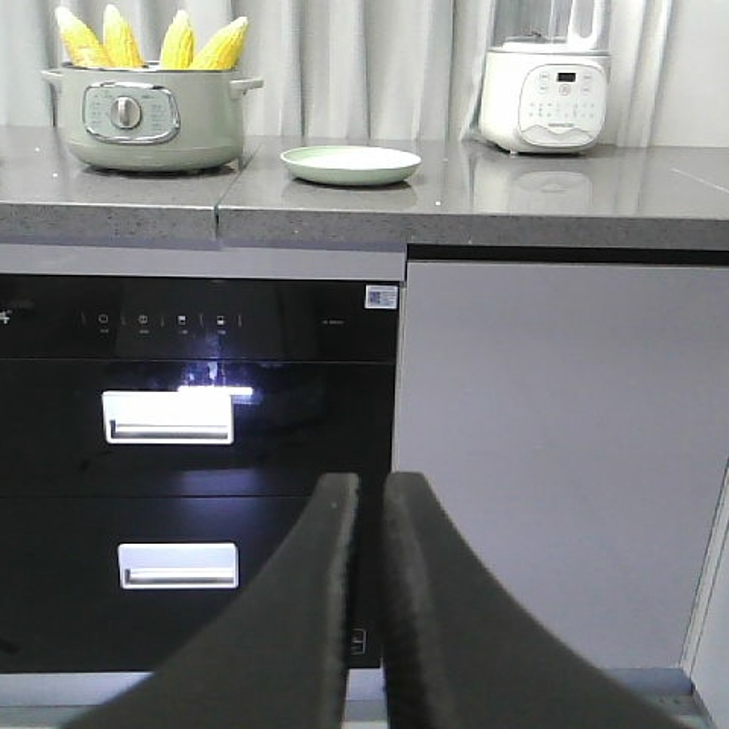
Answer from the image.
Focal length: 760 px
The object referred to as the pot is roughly 24.0 centimetres long.
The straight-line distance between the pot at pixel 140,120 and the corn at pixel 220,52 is 16.9 centimetres.
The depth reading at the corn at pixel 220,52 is 104.8 centimetres.
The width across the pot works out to 12.8 centimetres.
